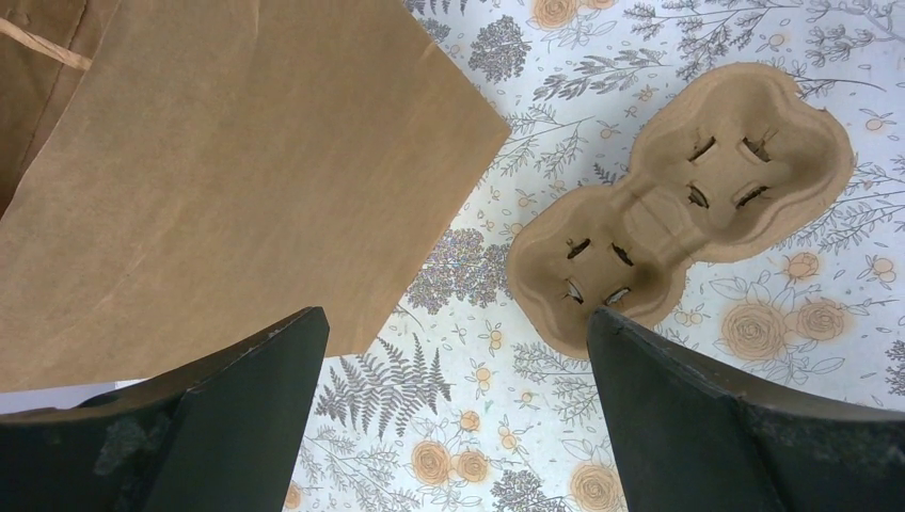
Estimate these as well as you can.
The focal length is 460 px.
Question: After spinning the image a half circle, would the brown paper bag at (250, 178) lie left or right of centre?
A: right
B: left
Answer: A

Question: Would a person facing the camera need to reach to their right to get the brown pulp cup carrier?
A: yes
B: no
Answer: B

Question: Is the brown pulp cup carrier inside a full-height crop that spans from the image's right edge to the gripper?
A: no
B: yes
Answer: B

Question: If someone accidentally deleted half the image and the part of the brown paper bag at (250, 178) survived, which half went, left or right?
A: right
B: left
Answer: A

